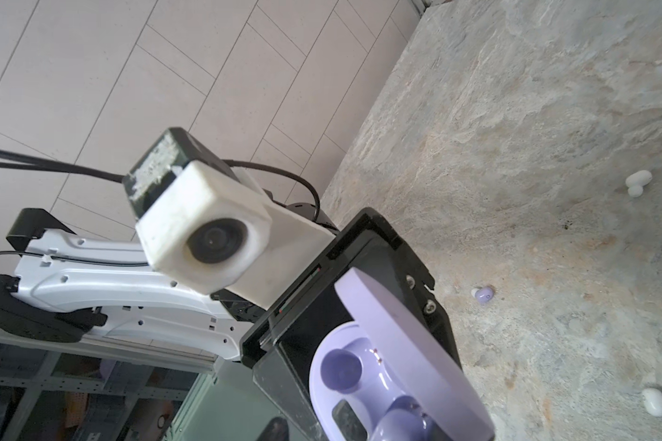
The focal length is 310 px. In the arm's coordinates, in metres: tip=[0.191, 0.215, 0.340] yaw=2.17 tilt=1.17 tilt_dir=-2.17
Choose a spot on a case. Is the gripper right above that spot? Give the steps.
Case: at (347, 392)
Spot straight below the gripper: (371, 439)
Error right in the image ≈ -0.010 m
Error up in the image ≈ 0.015 m
Image right, in the arm's axes = (cos(yaw), sin(yaw)) = (cos(2.17), sin(2.17)) = (-0.564, 0.826)
Image up, in the arm's axes = (-sin(yaw), cos(yaw)) = (-0.826, -0.564)
Move = error right · image right + error up · image up = -0.010 · (-0.564, 0.826) + 0.015 · (-0.826, -0.564) = (-0.007, -0.017) m
Goal = tip + move = (0.191, 0.215) + (-0.007, -0.017) = (0.184, 0.198) m
Distance to move = √((-0.007)² + (-0.017)²) = 0.018 m
Lined up (within 0.02 m)? 0.018 < 0.02, so yes
